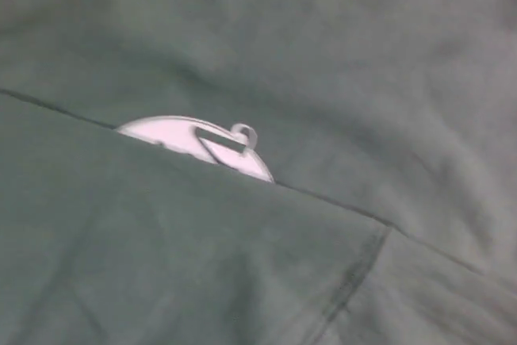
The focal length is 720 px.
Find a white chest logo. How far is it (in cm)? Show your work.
Position in the image: (197, 143)
Edge pixels: (195, 157), (206, 121)
Span in the image = sqrt((206 - 195)**2 + (157 - 121)**2) = 38 px
Physical span ~ 1.4 cm
Depth = focal length * physical span / span in the image = 720 * 1.4 / 38 = 26.5 cm
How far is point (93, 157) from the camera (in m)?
0.259
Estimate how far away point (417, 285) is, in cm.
25.9
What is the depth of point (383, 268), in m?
0.259
